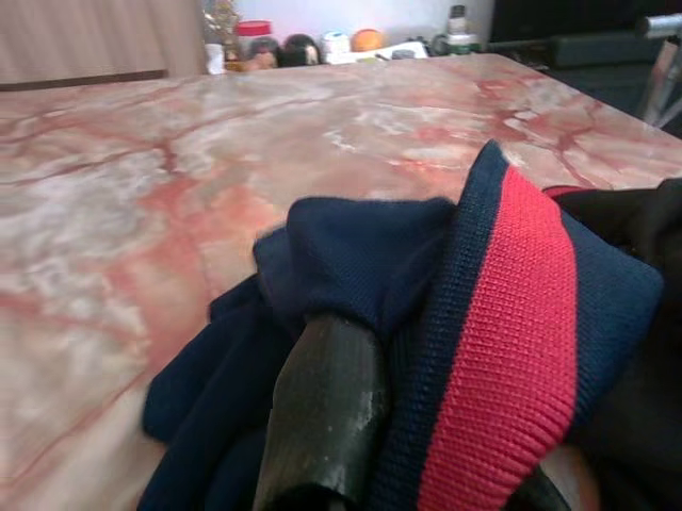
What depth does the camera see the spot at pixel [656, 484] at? Its depth is about 139mm.
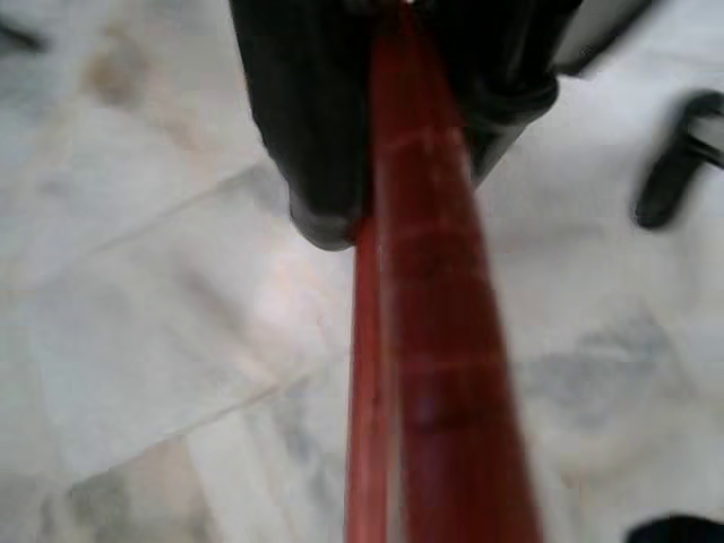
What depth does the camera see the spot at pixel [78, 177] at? Its depth is about 809mm.
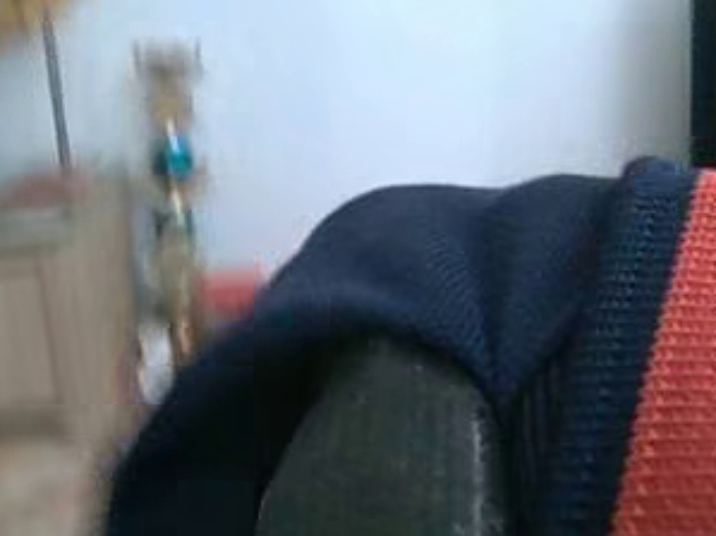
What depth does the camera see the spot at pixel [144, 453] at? Its depth is about 94mm.
